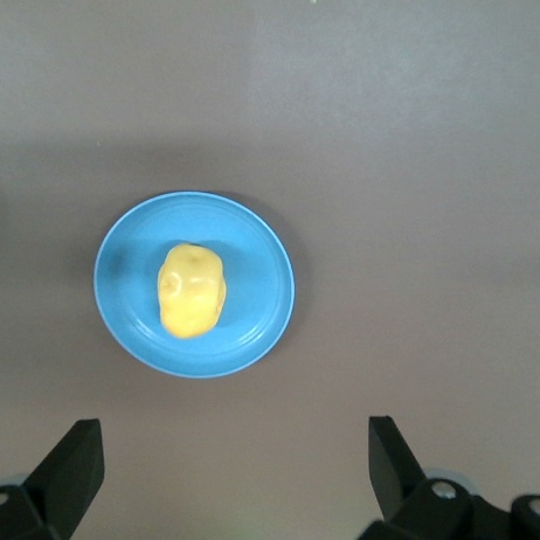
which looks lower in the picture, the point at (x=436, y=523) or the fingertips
the point at (x=436, y=523)

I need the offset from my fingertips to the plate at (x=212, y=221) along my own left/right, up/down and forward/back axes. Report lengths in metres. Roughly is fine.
left by 0.04 meters, then up by 0.07 meters, then forward by 0.29 meters

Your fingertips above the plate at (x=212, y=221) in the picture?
no

